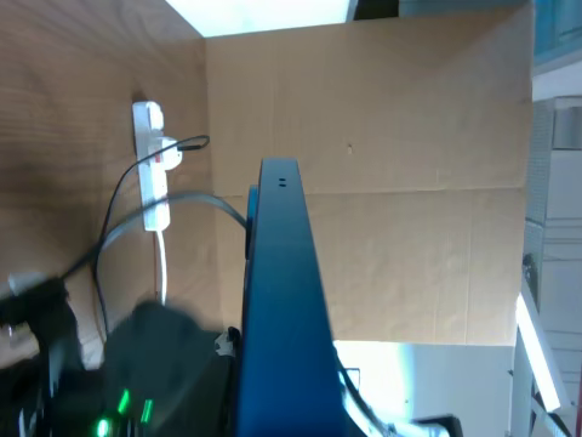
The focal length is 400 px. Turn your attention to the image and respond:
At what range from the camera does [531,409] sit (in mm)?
3490

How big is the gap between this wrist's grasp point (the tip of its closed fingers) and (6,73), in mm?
400

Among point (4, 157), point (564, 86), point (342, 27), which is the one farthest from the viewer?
point (564, 86)

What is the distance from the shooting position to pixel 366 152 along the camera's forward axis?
38.99 inches

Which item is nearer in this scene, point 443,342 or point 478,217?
point 478,217

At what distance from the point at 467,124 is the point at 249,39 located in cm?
56.7

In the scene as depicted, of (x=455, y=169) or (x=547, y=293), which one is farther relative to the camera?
(x=547, y=293)

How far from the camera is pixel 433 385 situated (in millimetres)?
3682

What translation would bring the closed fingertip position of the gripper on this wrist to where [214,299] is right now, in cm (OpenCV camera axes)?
(-19.7, 17.9, 93.3)

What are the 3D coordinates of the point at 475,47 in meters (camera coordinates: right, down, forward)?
(0.421, -0.390, 0.924)

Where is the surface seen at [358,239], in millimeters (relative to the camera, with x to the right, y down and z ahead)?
(172, 55, 1034)

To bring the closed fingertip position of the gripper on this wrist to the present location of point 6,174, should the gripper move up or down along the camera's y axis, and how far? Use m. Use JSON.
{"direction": "up", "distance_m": 0.075}

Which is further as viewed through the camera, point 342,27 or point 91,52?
point 342,27

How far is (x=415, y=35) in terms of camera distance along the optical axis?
932 millimetres

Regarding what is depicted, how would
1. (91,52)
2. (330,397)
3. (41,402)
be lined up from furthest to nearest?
(91,52) → (41,402) → (330,397)

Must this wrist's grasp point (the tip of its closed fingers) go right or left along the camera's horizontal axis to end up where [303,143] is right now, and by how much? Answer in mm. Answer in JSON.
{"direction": "right", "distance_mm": 38}

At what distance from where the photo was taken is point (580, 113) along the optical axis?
3.080m

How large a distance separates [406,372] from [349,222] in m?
3.132

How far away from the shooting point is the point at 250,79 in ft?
3.249

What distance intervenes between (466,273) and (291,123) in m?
0.584

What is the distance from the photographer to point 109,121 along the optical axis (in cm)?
53.3

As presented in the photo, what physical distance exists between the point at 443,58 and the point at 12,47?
2.858ft

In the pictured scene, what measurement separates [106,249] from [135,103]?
0.242 metres

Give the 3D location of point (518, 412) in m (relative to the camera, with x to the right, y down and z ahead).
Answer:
(2.014, 1.720, 3.605)

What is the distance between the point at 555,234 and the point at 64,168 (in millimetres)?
3463

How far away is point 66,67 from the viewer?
17.22 inches

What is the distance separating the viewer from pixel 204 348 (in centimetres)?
20.4
